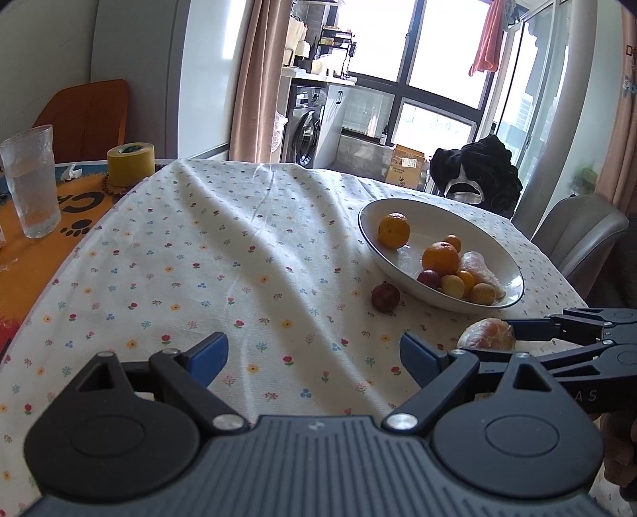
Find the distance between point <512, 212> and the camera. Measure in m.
1.179 metres

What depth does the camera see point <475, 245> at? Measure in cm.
35.6 centimetres

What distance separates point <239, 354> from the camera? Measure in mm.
195 millimetres

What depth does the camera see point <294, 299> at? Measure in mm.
235 millimetres

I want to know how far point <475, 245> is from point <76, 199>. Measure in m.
0.572 metres

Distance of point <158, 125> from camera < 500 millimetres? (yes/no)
No

